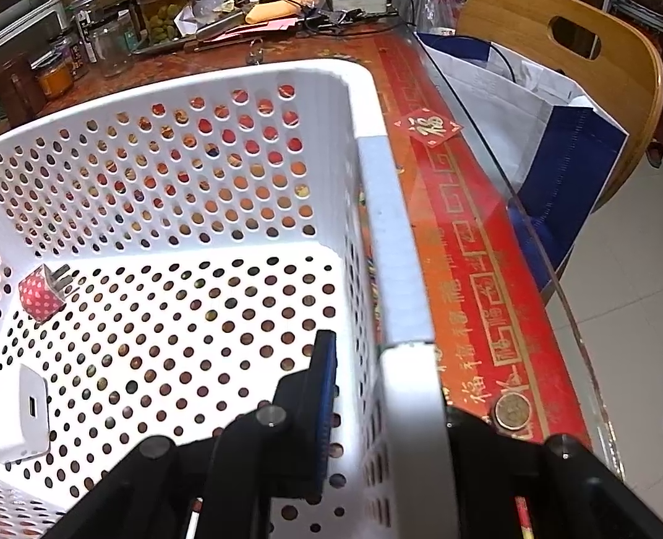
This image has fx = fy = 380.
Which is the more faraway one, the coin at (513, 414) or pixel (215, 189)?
Pixel (215, 189).
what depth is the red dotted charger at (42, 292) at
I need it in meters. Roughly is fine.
Around 0.21m.
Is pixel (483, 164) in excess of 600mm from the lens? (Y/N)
N.
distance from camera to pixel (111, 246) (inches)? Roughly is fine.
Around 9in.
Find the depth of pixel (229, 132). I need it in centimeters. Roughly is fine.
Around 18cm.
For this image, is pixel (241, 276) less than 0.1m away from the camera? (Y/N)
N.
